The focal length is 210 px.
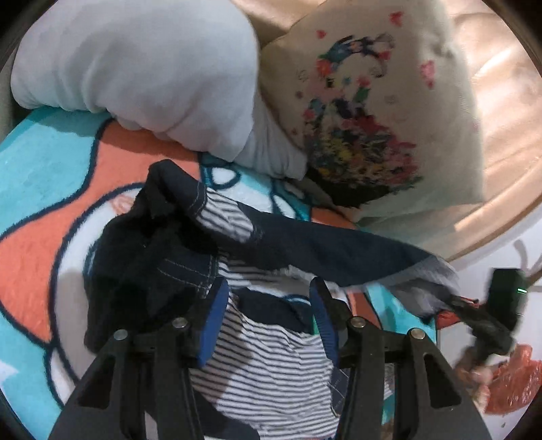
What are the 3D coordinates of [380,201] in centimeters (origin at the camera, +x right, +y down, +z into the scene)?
(15.3, -3.4, 25.7)

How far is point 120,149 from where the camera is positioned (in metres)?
0.168

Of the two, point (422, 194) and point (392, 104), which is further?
point (422, 194)

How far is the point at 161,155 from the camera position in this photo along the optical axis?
0.197 meters

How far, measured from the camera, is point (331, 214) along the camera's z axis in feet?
1.085

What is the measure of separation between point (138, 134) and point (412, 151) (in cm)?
30.0

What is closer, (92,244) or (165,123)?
(92,244)

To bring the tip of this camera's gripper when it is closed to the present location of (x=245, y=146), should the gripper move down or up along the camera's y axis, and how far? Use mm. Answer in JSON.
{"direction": "up", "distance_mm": 121}

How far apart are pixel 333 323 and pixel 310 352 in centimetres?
14.4

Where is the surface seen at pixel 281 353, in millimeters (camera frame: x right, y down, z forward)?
(11, 119, 169)

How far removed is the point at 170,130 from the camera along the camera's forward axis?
17.3cm

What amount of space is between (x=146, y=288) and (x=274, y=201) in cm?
18.4

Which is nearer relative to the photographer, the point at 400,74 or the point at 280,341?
the point at 400,74

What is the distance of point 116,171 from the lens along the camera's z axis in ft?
0.515

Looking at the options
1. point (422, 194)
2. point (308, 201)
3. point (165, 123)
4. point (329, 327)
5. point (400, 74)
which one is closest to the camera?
point (329, 327)

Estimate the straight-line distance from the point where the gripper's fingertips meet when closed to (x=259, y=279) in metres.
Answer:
0.068

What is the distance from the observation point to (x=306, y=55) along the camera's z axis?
141 mm

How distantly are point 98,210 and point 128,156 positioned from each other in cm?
7.0

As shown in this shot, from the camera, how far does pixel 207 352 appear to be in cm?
7.0

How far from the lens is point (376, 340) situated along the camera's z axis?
61 millimetres

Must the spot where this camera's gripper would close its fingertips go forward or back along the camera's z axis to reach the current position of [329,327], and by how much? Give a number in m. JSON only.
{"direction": "back", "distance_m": 0.052}

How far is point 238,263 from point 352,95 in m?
0.185

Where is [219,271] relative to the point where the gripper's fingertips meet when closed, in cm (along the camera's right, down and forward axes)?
(-4.3, 0.4, 4.1)

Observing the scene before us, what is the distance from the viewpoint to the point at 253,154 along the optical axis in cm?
22.9

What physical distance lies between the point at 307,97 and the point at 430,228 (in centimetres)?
42.5

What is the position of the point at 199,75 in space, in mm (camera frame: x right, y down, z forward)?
(-54, -116, 123)

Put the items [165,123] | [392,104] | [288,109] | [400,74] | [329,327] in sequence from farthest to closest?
[288,109]
[165,123]
[392,104]
[400,74]
[329,327]
